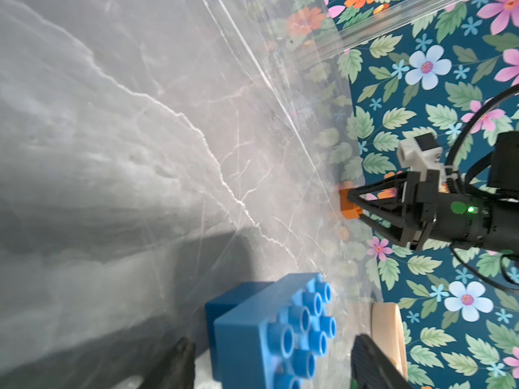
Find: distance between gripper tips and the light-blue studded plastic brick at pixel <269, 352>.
19 millimeters
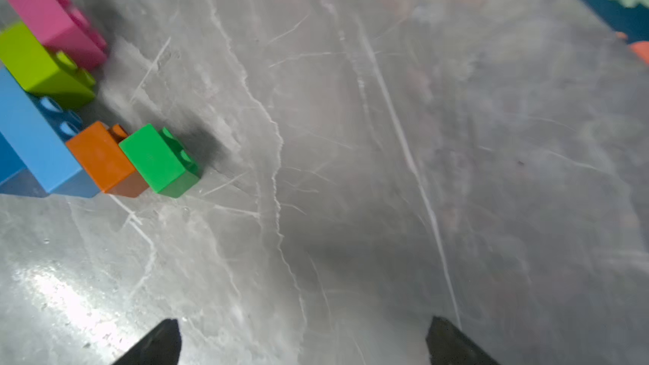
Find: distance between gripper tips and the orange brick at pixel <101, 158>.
127 millimeters
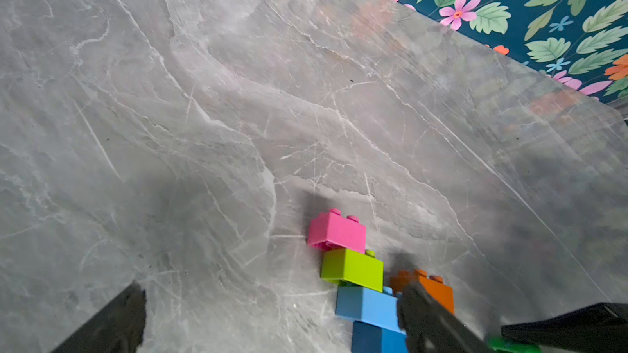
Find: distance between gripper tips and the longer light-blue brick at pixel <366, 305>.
108 millimeters
